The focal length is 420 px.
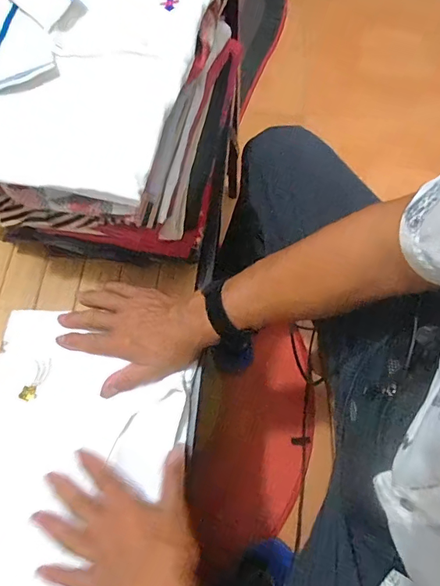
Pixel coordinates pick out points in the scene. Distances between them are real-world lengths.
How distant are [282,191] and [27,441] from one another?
0.426 metres

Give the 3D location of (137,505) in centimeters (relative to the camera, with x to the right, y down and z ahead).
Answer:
(-7.5, 19.5, 40.1)

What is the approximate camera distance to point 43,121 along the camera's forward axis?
0.381 m

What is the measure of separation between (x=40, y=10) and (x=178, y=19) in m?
0.146

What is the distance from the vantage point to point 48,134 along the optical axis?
0.379 meters

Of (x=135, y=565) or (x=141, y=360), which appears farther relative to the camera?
(x=141, y=360)

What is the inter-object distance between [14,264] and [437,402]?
50.8 cm

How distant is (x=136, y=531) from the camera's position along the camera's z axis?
1.264ft

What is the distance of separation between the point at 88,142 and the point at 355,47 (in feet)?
3.840

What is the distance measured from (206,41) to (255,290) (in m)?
0.253

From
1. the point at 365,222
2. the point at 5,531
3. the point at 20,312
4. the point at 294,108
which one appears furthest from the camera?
the point at 294,108

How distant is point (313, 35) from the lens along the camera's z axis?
1.206 meters

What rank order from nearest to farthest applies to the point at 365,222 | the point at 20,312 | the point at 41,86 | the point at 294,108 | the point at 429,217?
1. the point at 429,217
2. the point at 365,222
3. the point at 41,86
4. the point at 20,312
5. the point at 294,108

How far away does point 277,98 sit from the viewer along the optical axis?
1.211 metres

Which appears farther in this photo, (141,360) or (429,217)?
(141,360)

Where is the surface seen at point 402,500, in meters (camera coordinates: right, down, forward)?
(0.131, 0.147, 0.303)

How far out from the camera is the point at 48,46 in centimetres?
40.2

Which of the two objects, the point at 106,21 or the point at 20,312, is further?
the point at 20,312

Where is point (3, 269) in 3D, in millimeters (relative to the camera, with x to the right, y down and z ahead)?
(-279, -33, 557)

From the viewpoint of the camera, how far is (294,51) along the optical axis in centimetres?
120.5

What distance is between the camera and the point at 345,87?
3.994ft

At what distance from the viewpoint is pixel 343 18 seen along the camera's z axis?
1241mm

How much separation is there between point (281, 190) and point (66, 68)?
29.4cm
